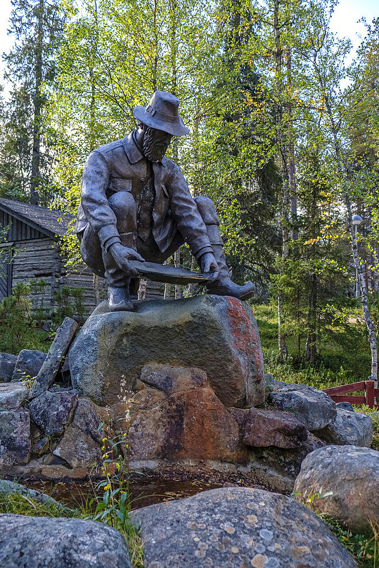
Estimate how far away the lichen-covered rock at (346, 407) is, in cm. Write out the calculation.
Edges: (335, 404), (353, 409)
Actual size ≈ 21.3 cm
Apparent size = √((353 − 335)² + (409 − 404)²) = 19 px
Focal length ≈ 440 px
Distance from the camera = focal length × actual size ÷ apparent size = 440 × 21.3 ÷ 19 = 493.3 cm
